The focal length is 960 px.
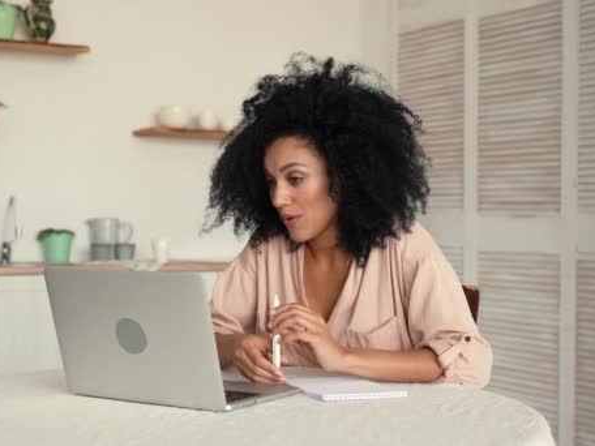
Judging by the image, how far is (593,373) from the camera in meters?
3.63

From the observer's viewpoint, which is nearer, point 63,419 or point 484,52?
point 63,419

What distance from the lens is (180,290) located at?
1.46 meters

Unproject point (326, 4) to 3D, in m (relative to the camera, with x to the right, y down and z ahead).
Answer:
(0.15, -1.09, 4.81)

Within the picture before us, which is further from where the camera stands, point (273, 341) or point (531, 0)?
point (531, 0)

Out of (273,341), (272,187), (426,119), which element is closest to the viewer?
(273,341)

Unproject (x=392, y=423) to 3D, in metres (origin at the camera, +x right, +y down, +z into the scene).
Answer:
(0.14, 0.30, 1.44)

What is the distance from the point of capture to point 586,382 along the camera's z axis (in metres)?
3.65

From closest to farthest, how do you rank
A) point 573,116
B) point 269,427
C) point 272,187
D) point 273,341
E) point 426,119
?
1. point 269,427
2. point 273,341
3. point 272,187
4. point 573,116
5. point 426,119

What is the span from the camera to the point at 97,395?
1634 millimetres

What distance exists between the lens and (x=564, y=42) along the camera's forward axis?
3.76 meters

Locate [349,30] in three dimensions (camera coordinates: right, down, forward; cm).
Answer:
(26, -97, 485)

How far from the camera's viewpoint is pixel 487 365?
1.90 metres

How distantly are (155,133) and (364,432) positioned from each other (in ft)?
9.99

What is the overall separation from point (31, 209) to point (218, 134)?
90 centimetres

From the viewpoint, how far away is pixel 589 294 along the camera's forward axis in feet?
12.0

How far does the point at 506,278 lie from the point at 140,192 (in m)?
1.64

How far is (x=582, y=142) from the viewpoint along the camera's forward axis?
368 cm

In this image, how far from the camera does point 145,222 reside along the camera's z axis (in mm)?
4339

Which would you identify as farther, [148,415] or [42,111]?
[42,111]

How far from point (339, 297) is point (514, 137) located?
2.12 metres

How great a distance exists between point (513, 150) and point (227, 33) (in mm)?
1475

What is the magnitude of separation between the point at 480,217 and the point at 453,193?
19 centimetres
